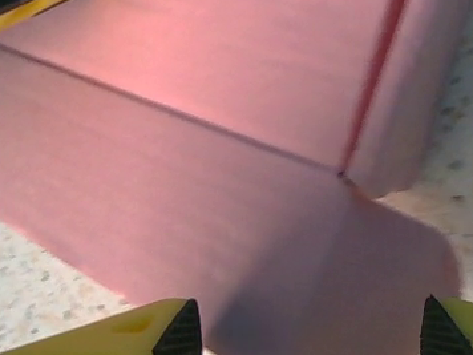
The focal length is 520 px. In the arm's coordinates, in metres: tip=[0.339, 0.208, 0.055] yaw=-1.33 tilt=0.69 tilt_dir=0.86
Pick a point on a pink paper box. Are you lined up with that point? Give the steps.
Pink paper box: at (190, 129)
Spot straight below the gripper: (317, 321)
Offset right in the image: about -0.031 m
Offset up in the image: about 0.036 m
Image right, in the arm's axes = (cos(yaw), sin(yaw)) = (cos(-1.33), sin(-1.33)) = (0.238, -0.971)
Image up, in the arm's axes = (-sin(yaw), cos(yaw)) = (0.971, 0.238)
Move = offset right * image right + offset up * image up = -0.031 * (0.238, -0.971) + 0.036 * (0.971, 0.238) = (0.028, 0.039) m
Target = tip + move = (0.339, 0.208) + (0.028, 0.039) = (0.367, 0.247) m
Length of the move = sqrt(0.028^2 + 0.039^2) = 0.048 m
Lined up (within 0.02 m)? 0.048 >= 0.02, so no
